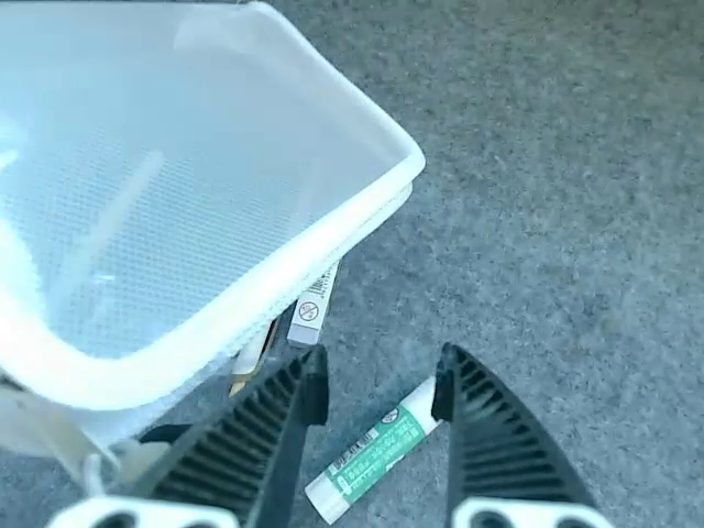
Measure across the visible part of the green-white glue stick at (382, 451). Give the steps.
Actual size ~ 1.9 cm
Edges: (365, 432), (394, 464)
Size in pixels = sqrt((394 - 365)**2 + (464 - 432)**2) = 43 px
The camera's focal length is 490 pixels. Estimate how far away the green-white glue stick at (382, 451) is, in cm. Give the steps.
Distance = focal length * actual size / size in pixels = 490 * 1.9 / 43 = 21.7 cm
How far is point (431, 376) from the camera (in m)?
0.253
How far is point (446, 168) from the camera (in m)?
0.306
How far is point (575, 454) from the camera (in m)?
0.253
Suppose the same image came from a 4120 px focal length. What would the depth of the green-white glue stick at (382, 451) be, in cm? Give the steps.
Distance = focal length * actual size / size in pixels = 4120 * 1.9 / 43 = 182.0 cm
